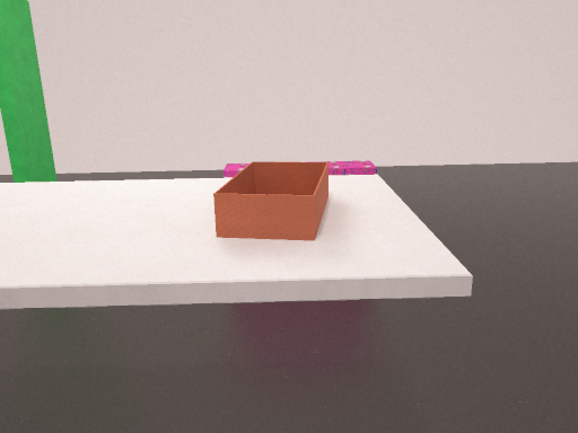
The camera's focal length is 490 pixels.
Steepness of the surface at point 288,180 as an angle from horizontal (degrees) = 90
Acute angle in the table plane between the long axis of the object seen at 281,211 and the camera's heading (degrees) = 9
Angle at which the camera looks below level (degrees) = 17
